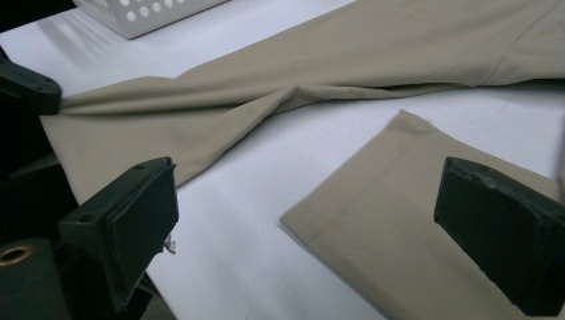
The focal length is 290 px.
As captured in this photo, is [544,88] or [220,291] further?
[544,88]

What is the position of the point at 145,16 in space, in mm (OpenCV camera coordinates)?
(-149, -157, 316)

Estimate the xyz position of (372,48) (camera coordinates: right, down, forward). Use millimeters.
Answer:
(80, -98, 254)

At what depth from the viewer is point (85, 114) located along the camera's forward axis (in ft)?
0.737

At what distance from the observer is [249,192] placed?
16.1 cm

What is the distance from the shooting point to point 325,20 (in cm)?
30.4

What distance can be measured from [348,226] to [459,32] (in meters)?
0.231

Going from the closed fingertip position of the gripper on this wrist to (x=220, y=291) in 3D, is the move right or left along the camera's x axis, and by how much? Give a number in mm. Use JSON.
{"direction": "left", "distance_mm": 36}

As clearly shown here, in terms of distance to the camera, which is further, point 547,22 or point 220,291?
point 547,22

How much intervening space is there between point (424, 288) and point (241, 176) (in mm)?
106

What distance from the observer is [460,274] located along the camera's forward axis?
122 mm

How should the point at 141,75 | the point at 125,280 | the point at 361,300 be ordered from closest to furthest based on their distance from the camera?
the point at 125,280 → the point at 361,300 → the point at 141,75

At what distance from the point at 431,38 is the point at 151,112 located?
9.77 inches

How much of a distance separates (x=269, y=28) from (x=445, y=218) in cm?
27.2

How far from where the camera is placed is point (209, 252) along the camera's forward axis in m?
0.139

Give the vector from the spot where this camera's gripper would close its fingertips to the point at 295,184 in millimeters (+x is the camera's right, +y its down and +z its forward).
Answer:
(-1, 7, 49)

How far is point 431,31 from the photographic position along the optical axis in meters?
0.268

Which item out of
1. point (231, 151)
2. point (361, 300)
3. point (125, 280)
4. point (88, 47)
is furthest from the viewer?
point (88, 47)

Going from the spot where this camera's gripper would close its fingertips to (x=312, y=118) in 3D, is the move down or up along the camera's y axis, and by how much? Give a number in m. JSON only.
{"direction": "up", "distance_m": 0.035}

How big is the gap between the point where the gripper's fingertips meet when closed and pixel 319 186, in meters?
0.049

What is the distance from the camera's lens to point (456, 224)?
8.7 cm

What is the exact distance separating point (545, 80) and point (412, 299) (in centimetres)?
19.6

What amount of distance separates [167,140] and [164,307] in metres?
0.108

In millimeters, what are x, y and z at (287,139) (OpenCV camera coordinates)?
(3, -13, 187)

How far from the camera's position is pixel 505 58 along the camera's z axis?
227mm

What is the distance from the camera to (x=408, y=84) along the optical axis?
214mm

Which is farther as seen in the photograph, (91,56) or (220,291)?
(91,56)
